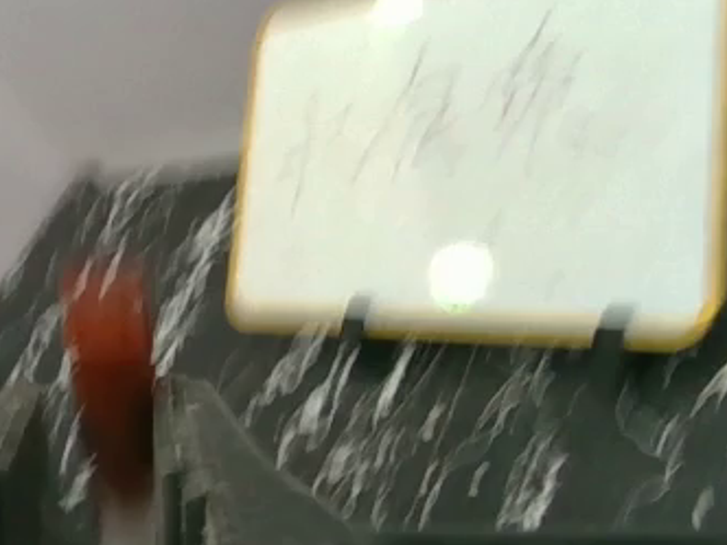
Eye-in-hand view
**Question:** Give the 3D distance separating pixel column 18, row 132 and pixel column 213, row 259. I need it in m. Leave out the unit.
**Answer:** 0.346

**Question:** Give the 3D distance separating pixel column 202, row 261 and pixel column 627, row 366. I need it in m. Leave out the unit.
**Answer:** 0.341

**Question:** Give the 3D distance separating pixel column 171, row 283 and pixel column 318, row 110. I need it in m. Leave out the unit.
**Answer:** 0.201

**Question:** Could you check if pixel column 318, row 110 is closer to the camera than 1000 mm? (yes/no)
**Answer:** Yes.

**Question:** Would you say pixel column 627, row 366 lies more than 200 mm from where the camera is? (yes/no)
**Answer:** Yes.

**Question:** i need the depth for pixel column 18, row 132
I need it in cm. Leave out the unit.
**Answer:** 93.4

